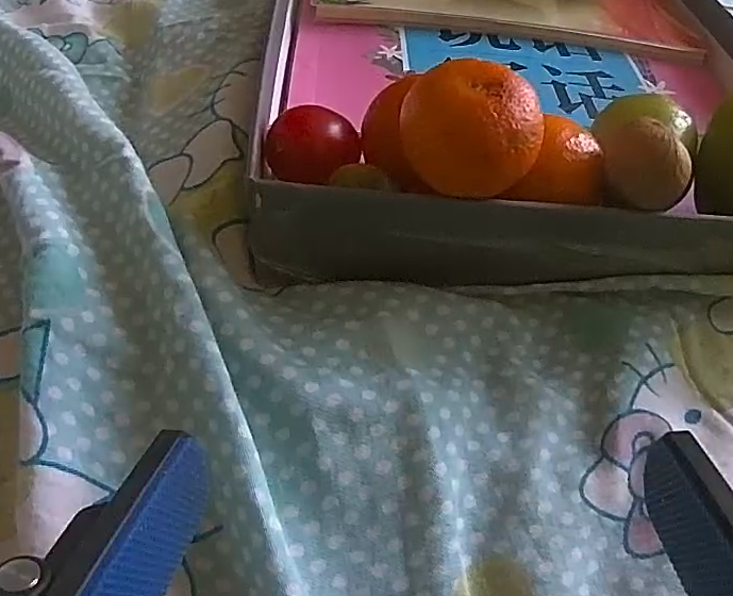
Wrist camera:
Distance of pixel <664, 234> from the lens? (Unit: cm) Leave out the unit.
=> 17.7
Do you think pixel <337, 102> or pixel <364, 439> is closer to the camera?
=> pixel <364, 439>
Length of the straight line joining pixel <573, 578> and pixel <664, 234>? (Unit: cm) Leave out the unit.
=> 10.1
